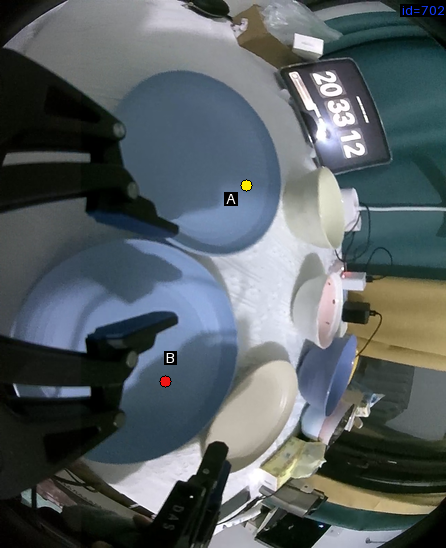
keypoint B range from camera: 17 centimeters
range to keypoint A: 22 centimeters
